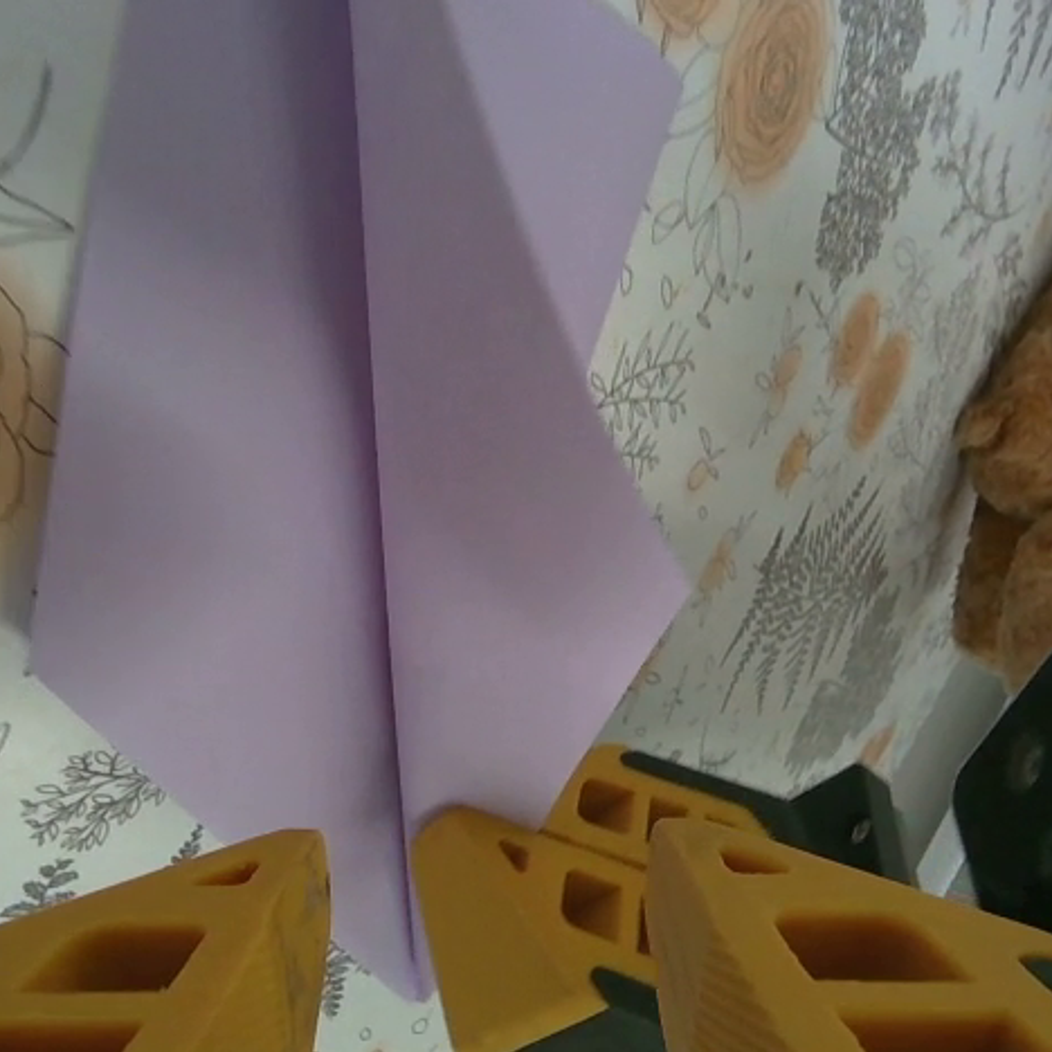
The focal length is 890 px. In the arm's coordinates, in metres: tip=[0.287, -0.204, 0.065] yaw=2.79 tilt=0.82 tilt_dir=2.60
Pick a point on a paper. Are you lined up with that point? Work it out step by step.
Paper: at (221, 623)
Where the gripper would land if it went straight down: (209, 646)
Error right in the picture ~ 0.002 m
Error up in the picture ~ 0.003 m
Picture right, in the arm's axes = (cos(yaw), sin(yaw)) = (cos(2.79), sin(2.79)) = (-0.939, 0.344)
Picture up, in the arm's axes = (-sin(yaw), cos(yaw)) = (-0.344, -0.939)
Move = error right * picture right + error up * picture up = 0.002 * (-0.939, 0.344) + 0.003 * (-0.344, -0.939) = (-0.003, -0.002) m
Target = tip + move = (0.287, -0.204) + (-0.003, -0.002) = (0.284, -0.206) m
Length of the move = sqrt((-0.003)**2 + (-0.002)**2) = 0.004 m
Lined up (within 0.02 m)? 0.004 < 0.02, so yes
